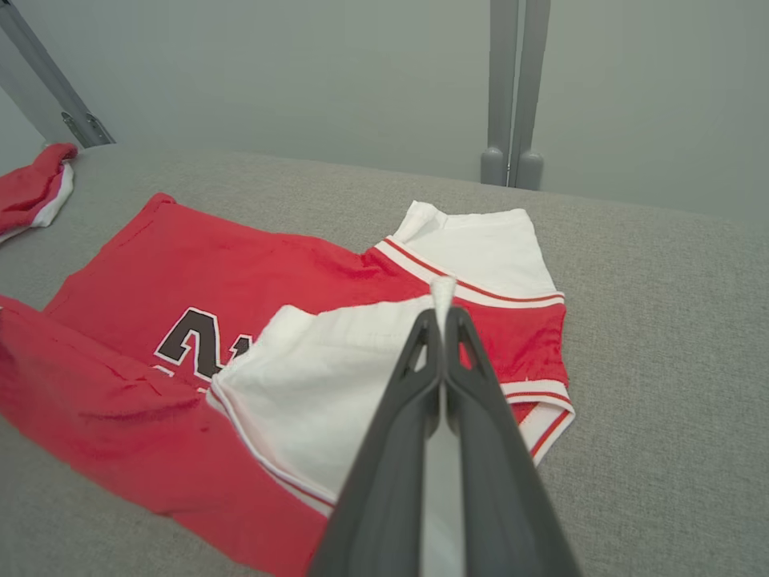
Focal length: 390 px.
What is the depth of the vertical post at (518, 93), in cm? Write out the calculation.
Physical span ≈ 7.7 cm
Opposite edges: (489, 92), (539, 94)
Apparent span = √((539 - 489)² + (94 - 92)²) = 50 px
Distance from the camera = focal length × physical span / apparent span = 390 × 7.7 / 50 = 60.1 cm
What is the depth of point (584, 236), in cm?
36.1
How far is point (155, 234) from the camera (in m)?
0.378
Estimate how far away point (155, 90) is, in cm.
81.8
